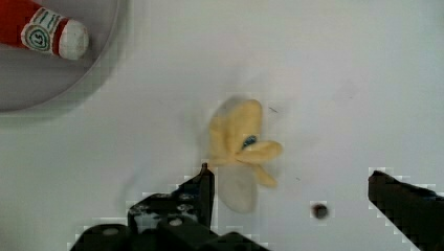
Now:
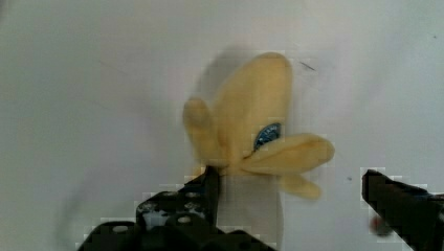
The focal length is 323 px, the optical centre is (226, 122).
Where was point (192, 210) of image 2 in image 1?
on the gripper
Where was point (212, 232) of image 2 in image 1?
on the gripper
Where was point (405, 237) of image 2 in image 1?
on the gripper
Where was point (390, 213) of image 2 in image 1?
on the gripper
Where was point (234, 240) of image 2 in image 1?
on the gripper
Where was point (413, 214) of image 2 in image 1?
on the gripper
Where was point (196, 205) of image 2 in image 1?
on the gripper
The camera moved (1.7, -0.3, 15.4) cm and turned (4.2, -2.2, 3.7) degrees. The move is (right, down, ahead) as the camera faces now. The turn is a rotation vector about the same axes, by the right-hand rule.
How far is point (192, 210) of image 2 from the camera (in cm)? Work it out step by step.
Match in image 1: it moves with the camera, so can't triangulate
Estimated depth ≈ 11.4 cm
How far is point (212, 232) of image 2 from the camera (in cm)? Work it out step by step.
Match in image 1: it moves with the camera, so can't triangulate
Estimated depth ≈ 9.6 cm
